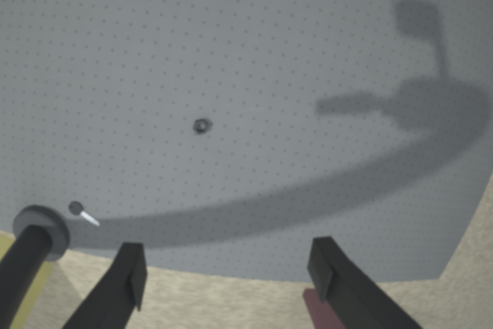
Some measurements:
**How much left-right adjustment before the fingers are lined up with the key at 79,210, in centimeters? A rough figure will do. Spell it out.**
left eighteen centimetres

**Is the nut at 200,122 leftward or rightward of the gripper?**
left

**Would moving the gripper 20 centimetres in its pointing direction leave it still before the key at 79,210?**
yes

**What is the two-direction offset between the gripper axis and the spot at pixel 367,58, in centimeters? A rough figure will do. Spell it out.**
right nineteen centimetres, then up eight centimetres

**Is the spot at pixel 295,240 positioned less than 20 centimetres from the arm's fingertips?**
no

